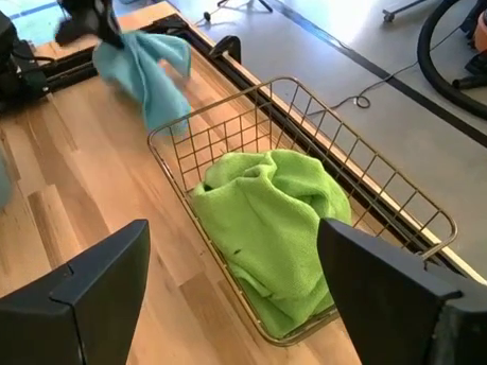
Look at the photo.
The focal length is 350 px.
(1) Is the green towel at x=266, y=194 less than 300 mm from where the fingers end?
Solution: Yes
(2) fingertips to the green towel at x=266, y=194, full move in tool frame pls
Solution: Right: 52 mm, down: 90 mm and forward: 234 mm
